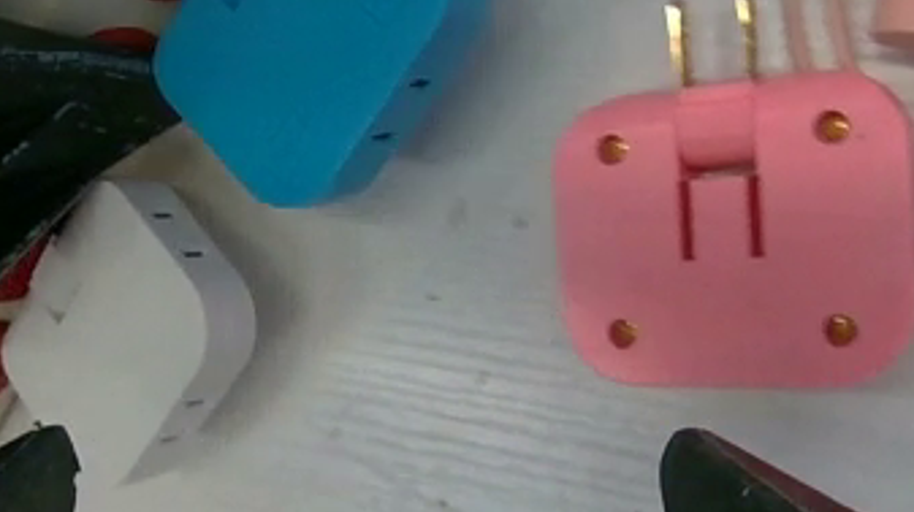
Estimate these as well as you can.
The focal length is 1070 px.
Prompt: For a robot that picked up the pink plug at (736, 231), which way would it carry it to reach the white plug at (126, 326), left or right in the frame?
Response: left

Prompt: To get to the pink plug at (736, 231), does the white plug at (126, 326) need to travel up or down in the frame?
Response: up

